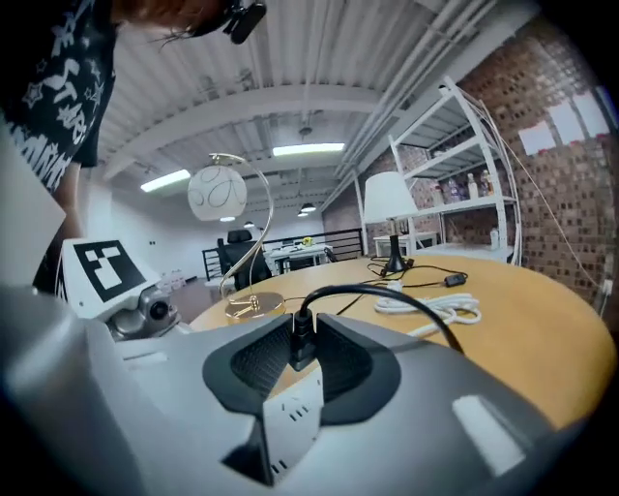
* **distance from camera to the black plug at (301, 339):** 9.6cm
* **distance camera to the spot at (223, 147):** 226.6cm
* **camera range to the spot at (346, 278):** 52.6cm
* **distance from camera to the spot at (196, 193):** 23.0cm
